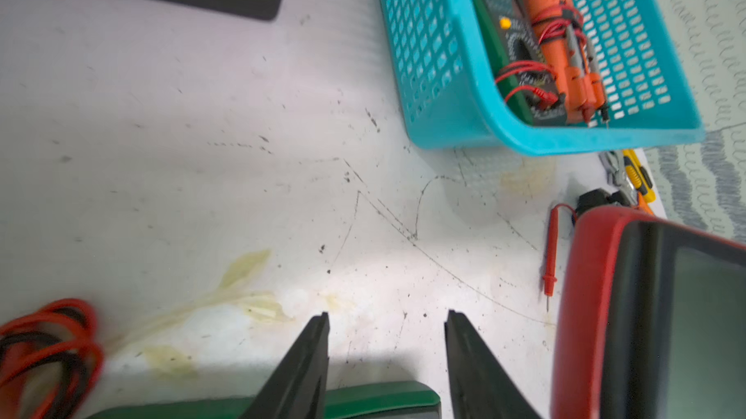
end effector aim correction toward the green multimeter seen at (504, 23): Right 11.7cm, up 9.0cm
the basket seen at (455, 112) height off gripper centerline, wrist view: Up 4.6cm
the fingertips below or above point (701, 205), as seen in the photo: Below
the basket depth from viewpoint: 16.2cm
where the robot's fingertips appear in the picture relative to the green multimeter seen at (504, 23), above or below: Below
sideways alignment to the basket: Right 3.9cm
